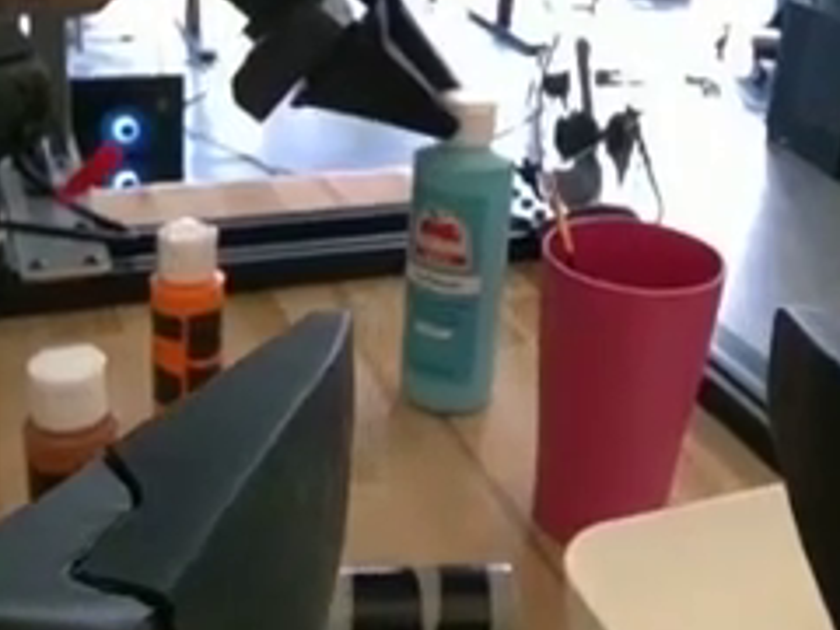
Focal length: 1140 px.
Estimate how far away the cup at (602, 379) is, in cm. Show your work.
Real size ≈ 6.5 cm
Opposite edges: (541, 377), (698, 383)
Size in the image = sqrt((698 - 541)^2 + (383 - 377)^2) = 157 px
Distance from the camera = focal length * real size / size in the image = 1140 * 6.5 / 157 = 47.2 cm
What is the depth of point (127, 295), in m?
0.67
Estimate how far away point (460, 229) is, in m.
0.56
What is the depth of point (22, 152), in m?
0.64
